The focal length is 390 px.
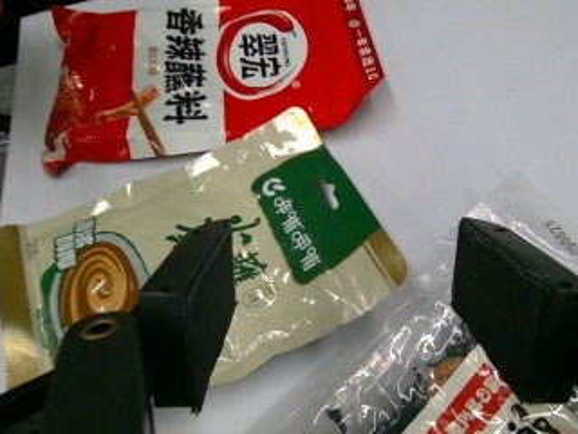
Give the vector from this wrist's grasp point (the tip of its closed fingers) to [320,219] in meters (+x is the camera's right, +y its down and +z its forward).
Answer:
(0.001, -0.005, 0.084)

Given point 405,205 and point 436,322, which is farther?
point 405,205

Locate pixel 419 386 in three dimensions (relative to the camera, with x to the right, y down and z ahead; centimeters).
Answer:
(5.2, 6.7, 15.2)

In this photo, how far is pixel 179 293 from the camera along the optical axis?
2.65 inches

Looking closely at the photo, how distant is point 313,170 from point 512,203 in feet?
0.34

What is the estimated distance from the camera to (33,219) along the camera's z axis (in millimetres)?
235

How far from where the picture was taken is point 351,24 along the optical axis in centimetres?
25.9

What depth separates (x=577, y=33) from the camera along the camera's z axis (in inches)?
9.96

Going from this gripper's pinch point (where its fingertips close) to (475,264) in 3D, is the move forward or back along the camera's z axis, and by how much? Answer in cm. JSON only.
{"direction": "back", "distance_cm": 2.5}

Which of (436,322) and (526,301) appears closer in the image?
(526,301)

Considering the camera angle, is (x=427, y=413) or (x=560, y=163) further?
(x=560, y=163)

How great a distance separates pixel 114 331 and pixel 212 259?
0.02 meters

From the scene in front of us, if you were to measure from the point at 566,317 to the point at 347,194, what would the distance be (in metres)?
0.13

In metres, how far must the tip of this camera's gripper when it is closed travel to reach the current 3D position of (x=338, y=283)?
0.07

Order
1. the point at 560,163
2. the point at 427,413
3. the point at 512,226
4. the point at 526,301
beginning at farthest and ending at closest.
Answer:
1. the point at 560,163
2. the point at 512,226
3. the point at 427,413
4. the point at 526,301

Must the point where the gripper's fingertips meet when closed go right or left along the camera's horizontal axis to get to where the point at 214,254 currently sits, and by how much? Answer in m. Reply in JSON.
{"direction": "left", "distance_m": 0.031}

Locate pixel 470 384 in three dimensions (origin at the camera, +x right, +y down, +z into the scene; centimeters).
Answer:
(6.9, 6.4, 14.6)

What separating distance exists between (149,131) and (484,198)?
0.648 ft

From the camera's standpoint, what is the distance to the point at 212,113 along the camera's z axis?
0.820 ft

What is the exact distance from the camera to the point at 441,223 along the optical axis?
0.657ft

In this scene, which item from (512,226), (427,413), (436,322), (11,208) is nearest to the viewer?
(427,413)

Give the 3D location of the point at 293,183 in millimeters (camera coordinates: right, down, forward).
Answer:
(3, -18, 214)

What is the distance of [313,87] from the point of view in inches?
9.61

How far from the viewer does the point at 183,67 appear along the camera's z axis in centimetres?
26.7

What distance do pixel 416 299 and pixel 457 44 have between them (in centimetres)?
18.4

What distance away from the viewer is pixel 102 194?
237 millimetres
